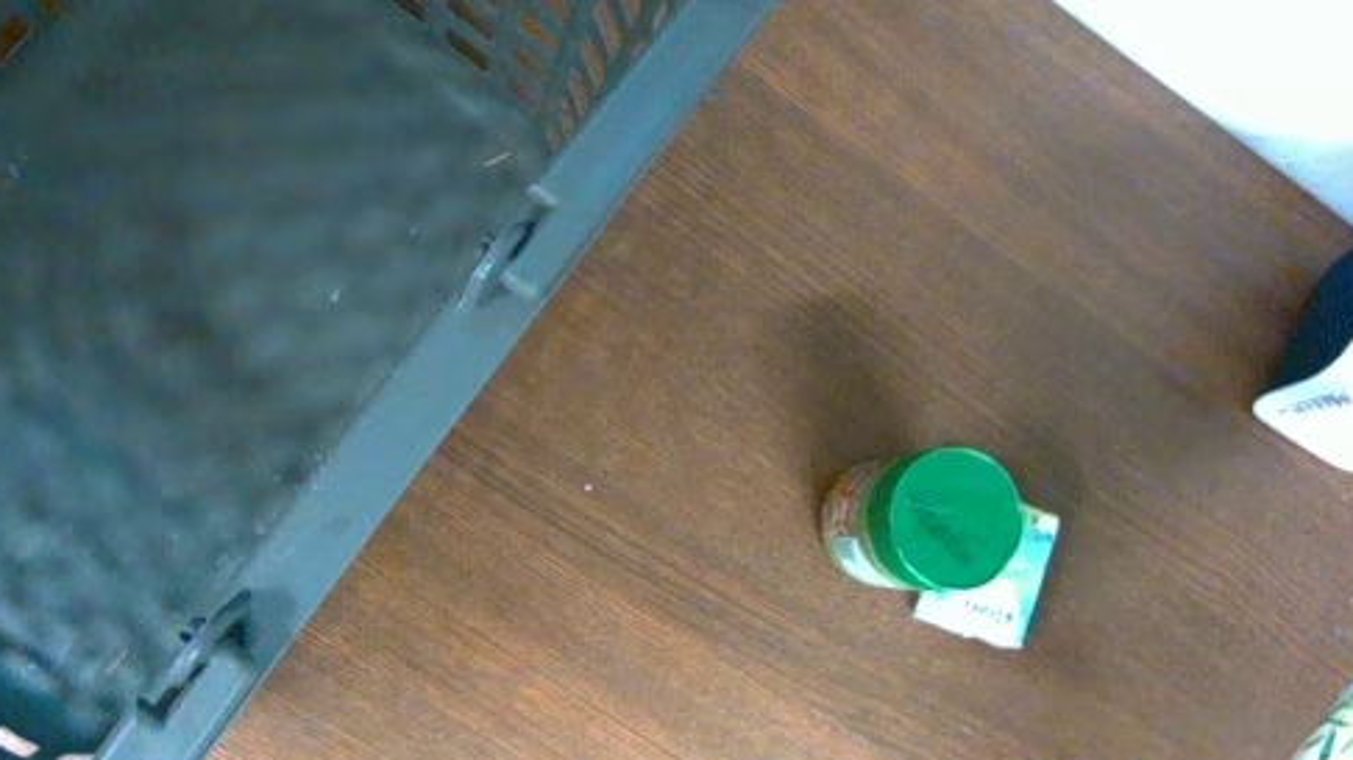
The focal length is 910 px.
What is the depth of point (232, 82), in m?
0.449
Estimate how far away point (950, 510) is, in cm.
40.8
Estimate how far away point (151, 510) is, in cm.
43.3
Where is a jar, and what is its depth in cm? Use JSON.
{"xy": [925, 519], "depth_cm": 40.7}
